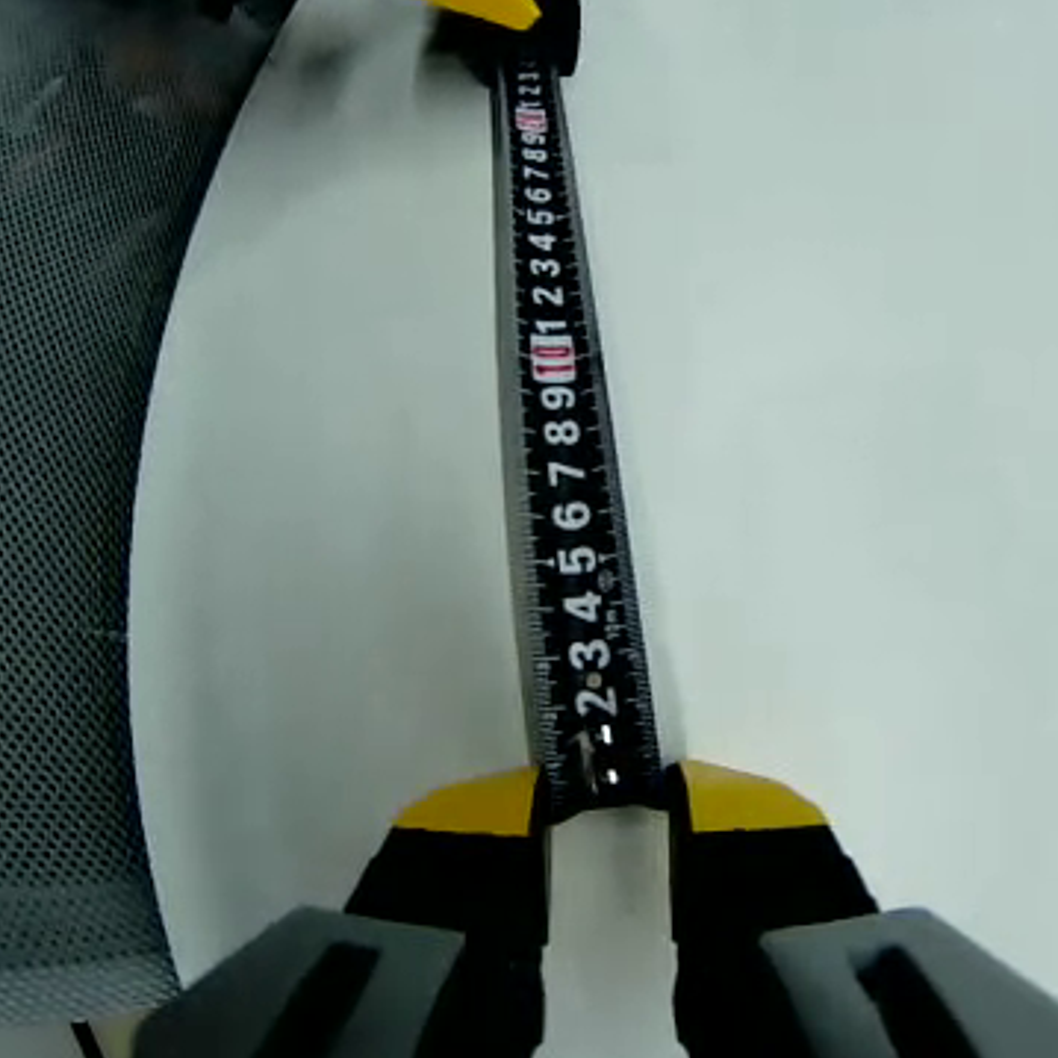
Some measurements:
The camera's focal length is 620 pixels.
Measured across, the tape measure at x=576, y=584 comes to 2 cm.
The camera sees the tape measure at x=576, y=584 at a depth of 13 cm.
